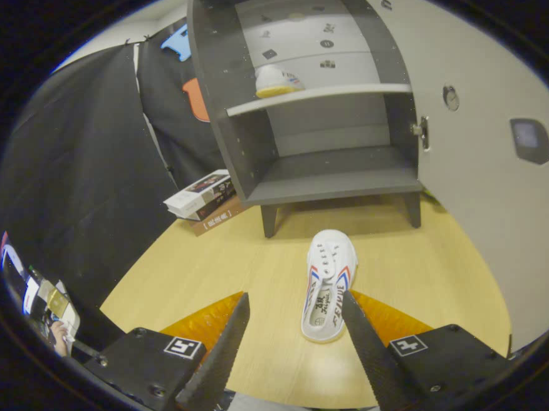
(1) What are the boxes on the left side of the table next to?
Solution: The boxes are next to the grey cabinet.
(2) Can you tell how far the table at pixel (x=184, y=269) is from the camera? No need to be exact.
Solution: 45 centimetres
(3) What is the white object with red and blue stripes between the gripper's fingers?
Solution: A white sneaker
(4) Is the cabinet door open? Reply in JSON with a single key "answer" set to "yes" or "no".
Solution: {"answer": "yes"}
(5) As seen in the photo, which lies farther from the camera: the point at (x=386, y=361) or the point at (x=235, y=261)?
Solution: the point at (x=235, y=261)
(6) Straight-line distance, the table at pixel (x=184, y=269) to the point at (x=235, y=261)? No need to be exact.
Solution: 15 centimetres
